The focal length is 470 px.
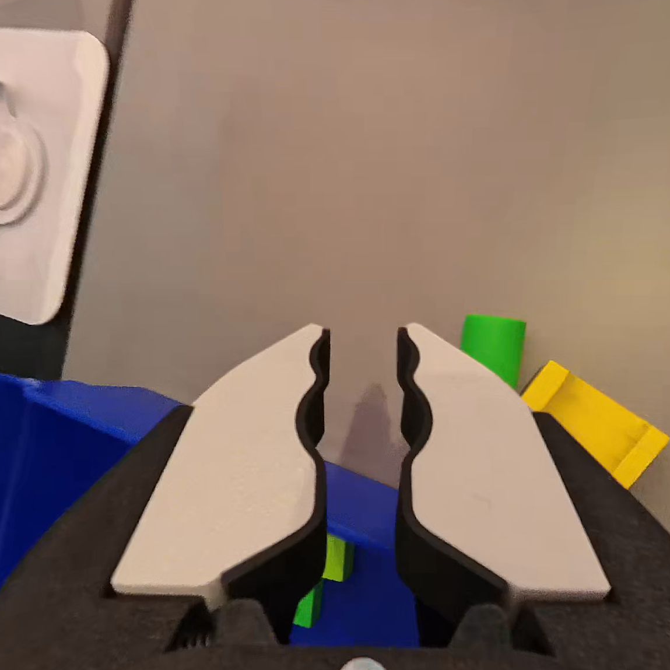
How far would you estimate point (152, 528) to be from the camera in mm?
71

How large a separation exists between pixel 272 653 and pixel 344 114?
298 millimetres

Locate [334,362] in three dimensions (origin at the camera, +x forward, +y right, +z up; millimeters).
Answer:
(291, 1, -18)

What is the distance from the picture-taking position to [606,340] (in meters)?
0.230

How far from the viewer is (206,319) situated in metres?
0.330

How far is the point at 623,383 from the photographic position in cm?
22.6

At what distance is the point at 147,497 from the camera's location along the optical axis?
0.249 ft

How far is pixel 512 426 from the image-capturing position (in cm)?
8.8

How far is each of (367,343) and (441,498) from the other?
21.0cm

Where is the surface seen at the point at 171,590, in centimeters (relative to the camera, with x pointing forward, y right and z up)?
(6.2, -2.1, -3.4)

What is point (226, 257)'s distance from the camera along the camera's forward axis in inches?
12.86

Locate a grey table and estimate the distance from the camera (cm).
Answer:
(476, 102), 26.4 cm

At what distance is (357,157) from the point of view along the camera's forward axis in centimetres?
29.1

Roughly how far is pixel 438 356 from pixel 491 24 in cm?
24.1
